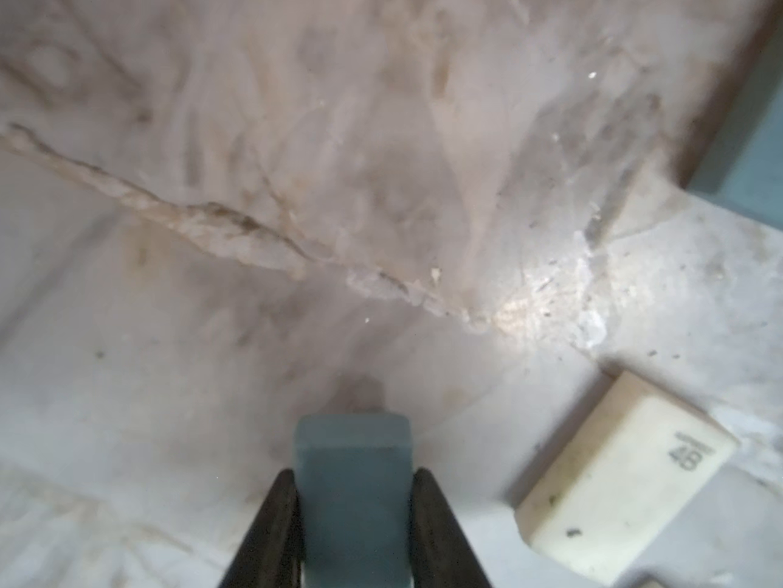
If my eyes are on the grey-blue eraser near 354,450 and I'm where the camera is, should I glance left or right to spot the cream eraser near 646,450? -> right
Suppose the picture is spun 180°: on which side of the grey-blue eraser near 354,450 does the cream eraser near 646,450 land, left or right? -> left
